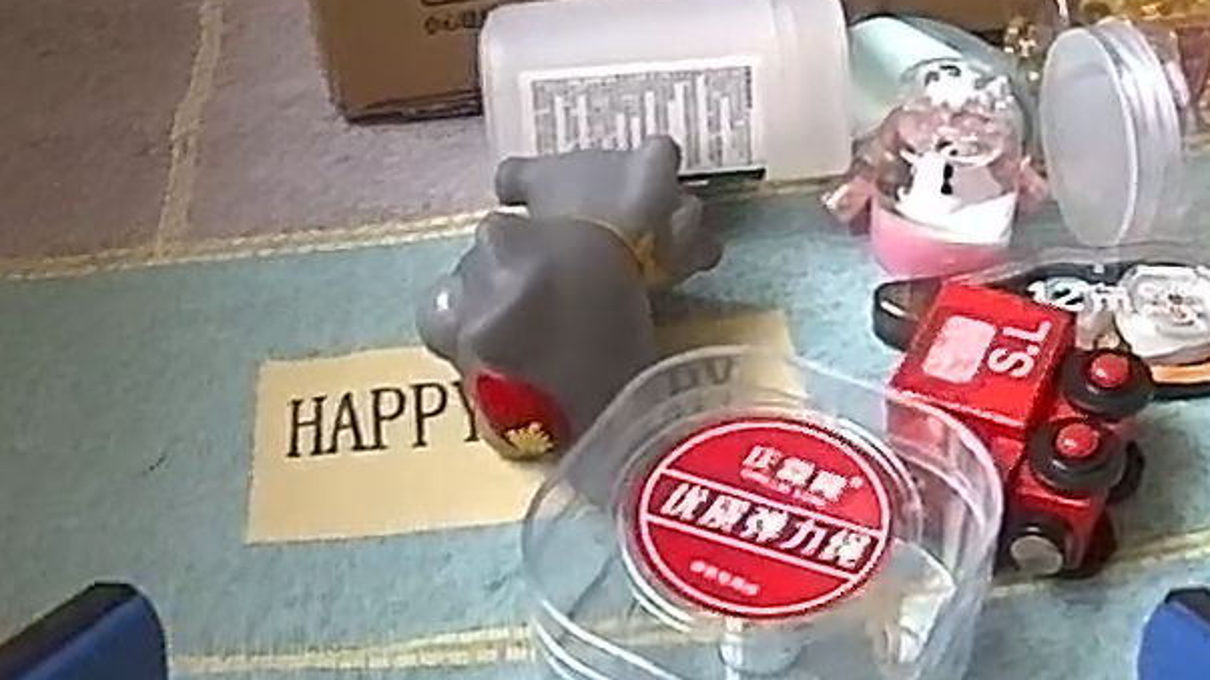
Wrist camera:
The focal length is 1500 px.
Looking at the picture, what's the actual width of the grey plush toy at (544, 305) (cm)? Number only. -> 4.2
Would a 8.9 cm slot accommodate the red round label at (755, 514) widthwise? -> yes
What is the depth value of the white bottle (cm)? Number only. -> 33.2
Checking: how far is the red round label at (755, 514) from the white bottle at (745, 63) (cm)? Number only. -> 12.2
